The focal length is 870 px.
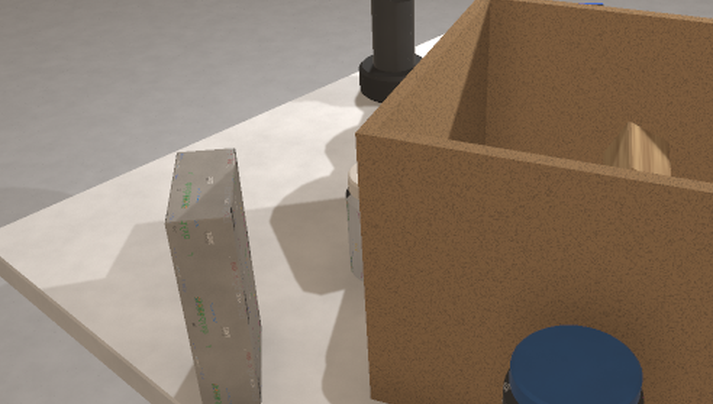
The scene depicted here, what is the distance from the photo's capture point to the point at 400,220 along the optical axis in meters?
0.541

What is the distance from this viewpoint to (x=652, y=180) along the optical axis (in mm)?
460

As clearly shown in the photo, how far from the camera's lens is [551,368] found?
1.553 ft

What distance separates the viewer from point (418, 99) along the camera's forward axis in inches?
23.02

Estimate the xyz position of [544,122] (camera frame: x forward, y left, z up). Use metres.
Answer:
(0.745, -0.162, 0.069)

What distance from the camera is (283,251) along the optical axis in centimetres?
80.3

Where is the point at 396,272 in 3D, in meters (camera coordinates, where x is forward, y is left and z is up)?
(0.565, -0.026, -0.046)

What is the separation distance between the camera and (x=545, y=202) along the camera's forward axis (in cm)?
49.1

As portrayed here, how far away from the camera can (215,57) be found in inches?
109.41

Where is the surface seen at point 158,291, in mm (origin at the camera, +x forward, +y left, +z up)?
(762, 168, -77)

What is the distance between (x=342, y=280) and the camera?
0.762 metres

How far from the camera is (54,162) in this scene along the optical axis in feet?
7.380
